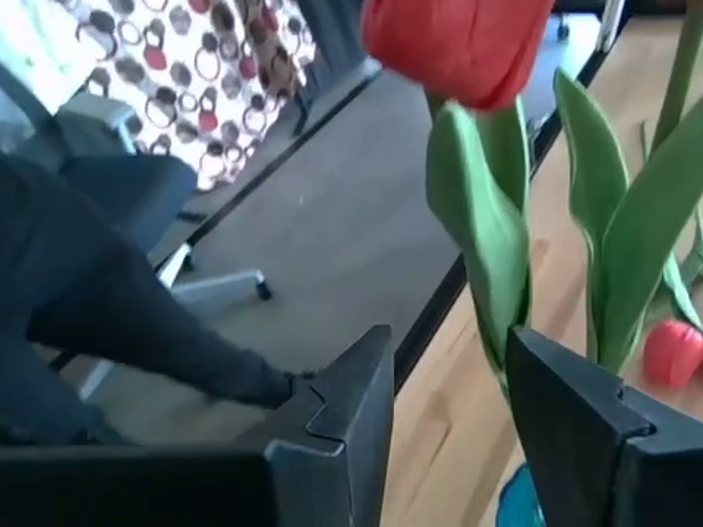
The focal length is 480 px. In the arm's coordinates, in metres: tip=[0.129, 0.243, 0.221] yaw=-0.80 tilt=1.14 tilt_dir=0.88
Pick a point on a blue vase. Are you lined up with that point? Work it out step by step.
Blue vase: pixel (517, 495)
Going straight down, the gripper lands at: (509, 511)
Error right in the image: about 0.004 m
Error up in the image: about 0.006 m
Image right, in the arm's axes = (cos(yaw), sin(yaw)) = (cos(-0.80), sin(-0.80)) = (0.697, -0.717)
Image up, in the arm's axes = (-sin(yaw), cos(yaw)) = (0.717, 0.697)
Move = error right * image right + error up * image up = 0.004 * (0.697, -0.717) + 0.006 * (0.717, 0.697) = (0.007, 0.001) m
Goal = tip + move = (0.129, 0.243) + (0.007, 0.001) = (0.136, 0.244) m
Distance to move = sqrt(0.007^2 + 0.001^2) = 0.007 m
Lined up (within 0.02 m)? 0.007 < 0.02, so yes
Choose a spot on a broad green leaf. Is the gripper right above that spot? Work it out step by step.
Broad green leaf: pixel (599, 177)
Going straight down, the gripper lands at: (509, 511)
Error right in the image: about 0.040 m
Error up in the image: about 0.038 m
Image right, in the arm's axes = (cos(yaw), sin(yaw)) = (cos(-0.80), sin(-0.80)) = (0.697, -0.717)
Image up, in the arm's axes = (-sin(yaw), cos(yaw)) = (0.717, 0.697)
Move = error right * image right + error up * image up = 0.040 * (0.697, -0.717) + 0.038 * (0.717, 0.697) = (0.055, -0.002) m
Goal = tip + move = (0.129, 0.243) + (0.055, -0.002) = (0.184, 0.241) m
Distance to move = sqrt(0.055^2 + (-0.002)^2) = 0.055 m
Lined up (within 0.02 m)? 0.055 >= 0.02, so no
